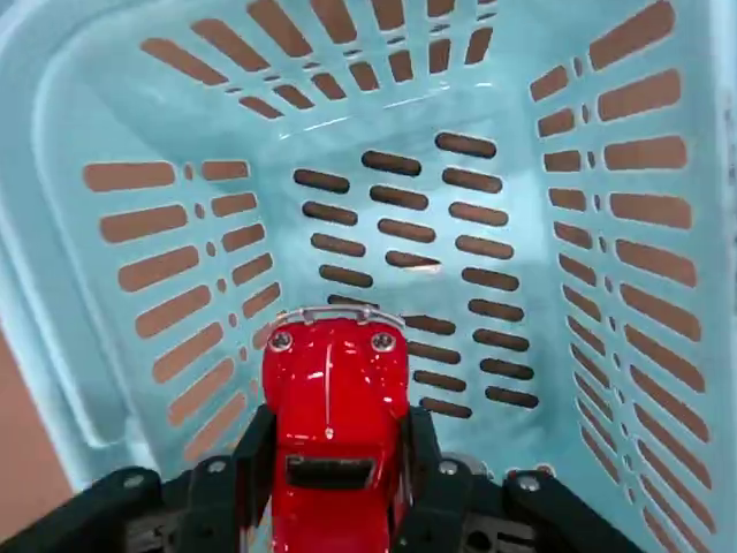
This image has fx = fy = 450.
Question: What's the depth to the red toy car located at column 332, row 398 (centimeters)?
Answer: 12.7 centimeters

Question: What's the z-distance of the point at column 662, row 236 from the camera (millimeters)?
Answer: 154 millimeters

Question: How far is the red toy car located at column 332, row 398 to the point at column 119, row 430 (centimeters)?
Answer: 8.7 centimeters

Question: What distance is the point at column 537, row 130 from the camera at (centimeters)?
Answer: 25.0 centimeters

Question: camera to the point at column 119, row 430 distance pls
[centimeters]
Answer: 15.8 centimeters

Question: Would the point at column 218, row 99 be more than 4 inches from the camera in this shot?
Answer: yes

